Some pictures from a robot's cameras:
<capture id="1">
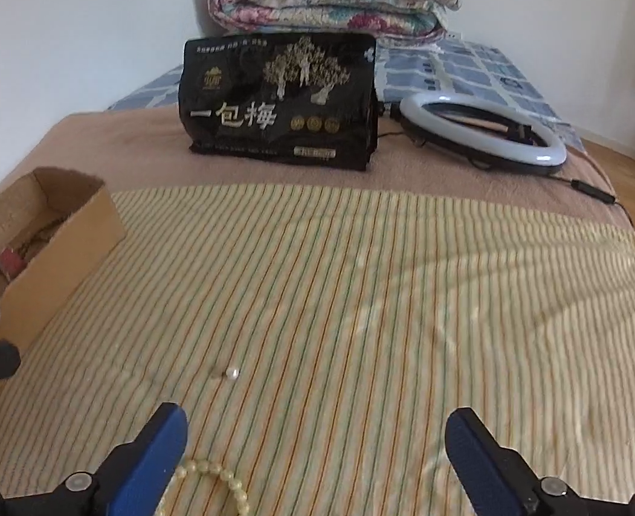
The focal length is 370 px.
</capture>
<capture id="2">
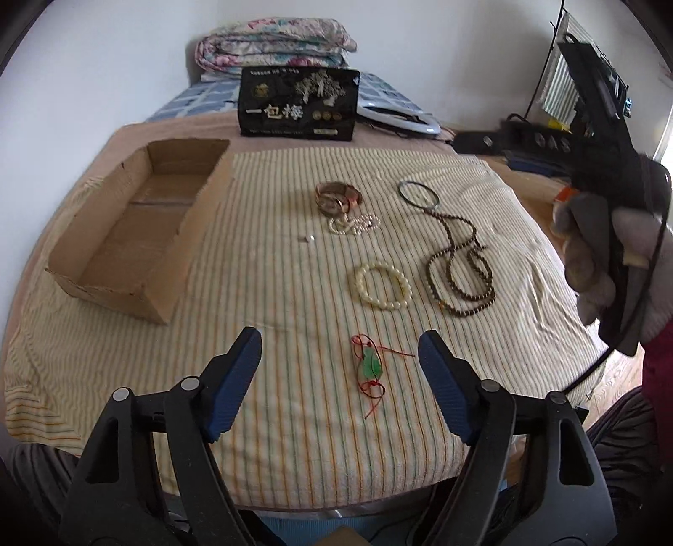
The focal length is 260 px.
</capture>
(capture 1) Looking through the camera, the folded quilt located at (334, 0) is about 912 millimetres away.
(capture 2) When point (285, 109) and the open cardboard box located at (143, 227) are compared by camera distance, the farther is point (285, 109).
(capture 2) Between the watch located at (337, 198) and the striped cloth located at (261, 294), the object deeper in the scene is the watch.
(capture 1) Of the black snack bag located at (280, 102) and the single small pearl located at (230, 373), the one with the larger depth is the black snack bag.
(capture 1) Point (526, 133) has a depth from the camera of 469 millimetres.
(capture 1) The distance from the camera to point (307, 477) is 178 millimetres.
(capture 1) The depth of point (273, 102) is 393 millimetres.
